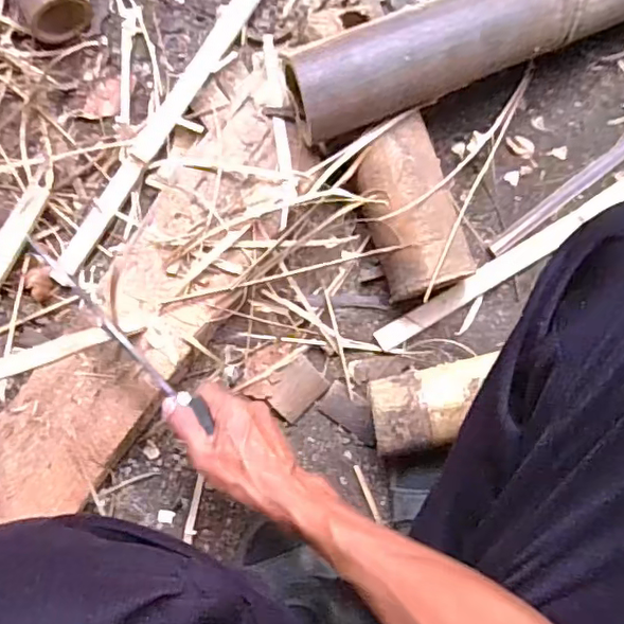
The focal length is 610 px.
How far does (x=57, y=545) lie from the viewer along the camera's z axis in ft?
0.77

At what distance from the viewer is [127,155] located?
66.1 cm

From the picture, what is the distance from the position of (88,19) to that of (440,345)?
526 millimetres

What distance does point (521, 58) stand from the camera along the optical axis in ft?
1.99

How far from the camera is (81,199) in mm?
686

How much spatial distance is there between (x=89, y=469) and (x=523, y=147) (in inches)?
21.94

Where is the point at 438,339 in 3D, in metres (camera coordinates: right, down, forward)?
(0.131, 0.031, 0.642)

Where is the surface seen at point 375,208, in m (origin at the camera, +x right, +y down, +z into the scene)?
(0.060, -0.098, 0.601)

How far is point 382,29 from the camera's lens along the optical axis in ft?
1.79

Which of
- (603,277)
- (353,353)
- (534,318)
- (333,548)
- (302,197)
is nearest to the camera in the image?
(603,277)

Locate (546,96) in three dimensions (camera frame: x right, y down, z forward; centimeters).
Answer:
(23.9, -21.7, 65.9)

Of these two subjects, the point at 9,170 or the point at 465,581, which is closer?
the point at 465,581

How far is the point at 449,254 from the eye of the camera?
583mm

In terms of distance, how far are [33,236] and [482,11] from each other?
1.622 ft

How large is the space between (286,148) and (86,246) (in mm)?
240

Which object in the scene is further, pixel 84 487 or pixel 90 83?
pixel 90 83

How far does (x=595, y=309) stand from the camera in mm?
336

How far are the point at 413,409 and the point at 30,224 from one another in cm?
45.2

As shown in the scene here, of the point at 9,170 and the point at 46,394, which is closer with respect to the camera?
the point at 46,394

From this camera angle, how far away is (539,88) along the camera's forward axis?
2.163 ft

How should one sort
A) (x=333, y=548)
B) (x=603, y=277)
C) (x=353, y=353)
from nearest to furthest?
1. (x=603, y=277)
2. (x=333, y=548)
3. (x=353, y=353)

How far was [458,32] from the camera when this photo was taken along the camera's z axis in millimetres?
563

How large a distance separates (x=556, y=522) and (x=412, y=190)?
336mm
